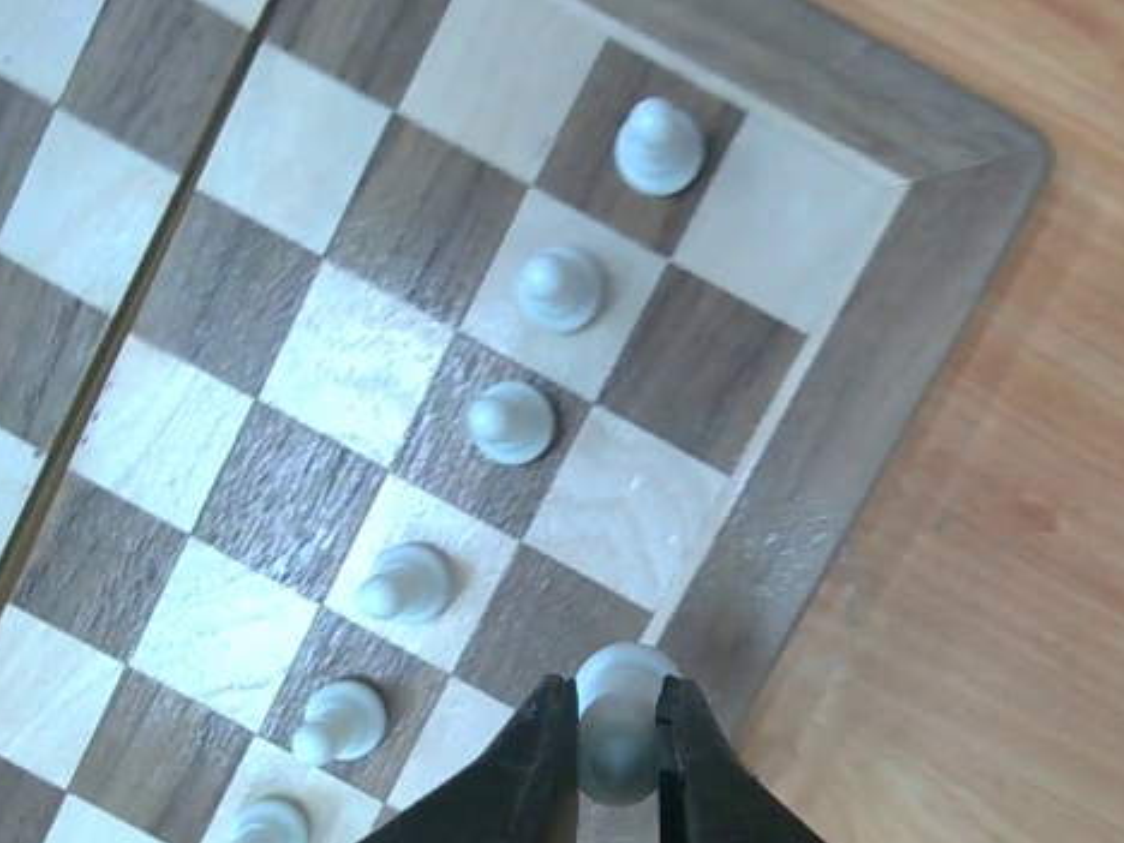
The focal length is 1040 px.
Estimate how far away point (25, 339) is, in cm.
20.3
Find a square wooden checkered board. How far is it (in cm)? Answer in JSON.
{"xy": [109, 536], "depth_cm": 20.6}
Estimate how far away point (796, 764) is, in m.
0.23
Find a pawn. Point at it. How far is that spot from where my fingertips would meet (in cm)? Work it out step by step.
Where the fingertips would meet: at (621, 704), depth ≈ 14.9 cm
Pawn: at (512, 423), depth ≈ 19.4 cm
Forward = object depth − fingertip depth = 19.4 − 14.9 = 4.5 cm
Right of the fingertips ≈ -2.2 cm
Down from the fingertips ≈ -4.6 cm
Distance = √(forward² + right² + down²) = √(4.5² + (-2.2)² + (-4.6)²) = 6.8 cm
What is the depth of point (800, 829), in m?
0.09
